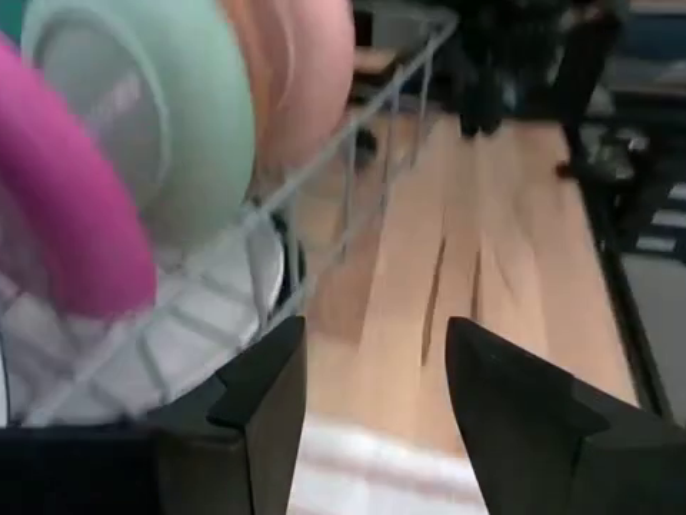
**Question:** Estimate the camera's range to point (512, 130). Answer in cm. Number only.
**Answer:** 56.3

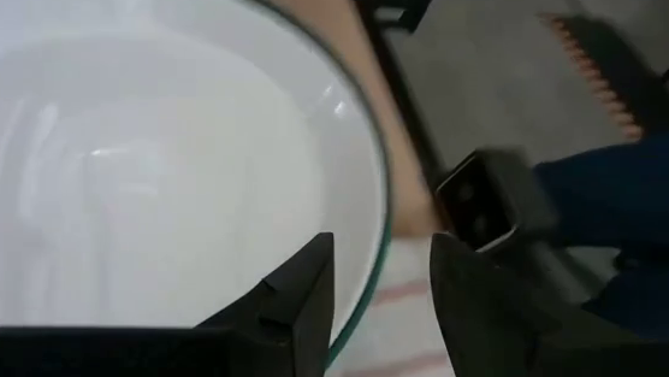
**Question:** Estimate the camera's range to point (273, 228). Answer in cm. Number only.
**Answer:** 18.9

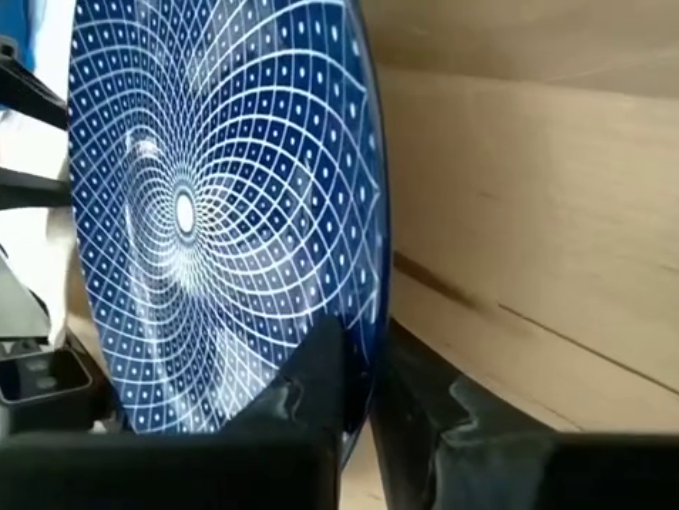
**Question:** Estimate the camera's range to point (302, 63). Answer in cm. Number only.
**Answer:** 11.8

